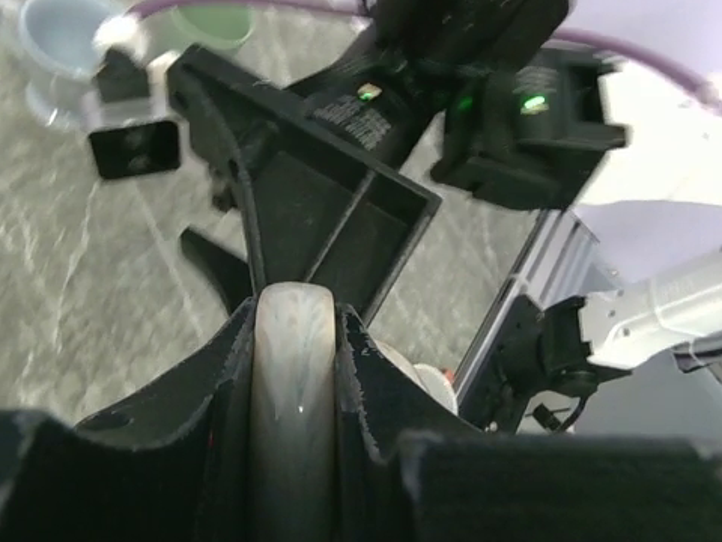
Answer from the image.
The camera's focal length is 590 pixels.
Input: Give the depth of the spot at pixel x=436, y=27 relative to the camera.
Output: about 22.8 cm
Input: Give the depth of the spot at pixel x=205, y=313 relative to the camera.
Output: about 51.7 cm
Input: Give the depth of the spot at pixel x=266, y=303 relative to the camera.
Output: about 11.4 cm
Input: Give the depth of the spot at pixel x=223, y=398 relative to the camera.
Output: about 8.6 cm
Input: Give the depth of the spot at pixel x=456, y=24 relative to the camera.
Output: about 22.4 cm
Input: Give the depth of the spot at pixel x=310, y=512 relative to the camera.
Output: about 9.7 cm
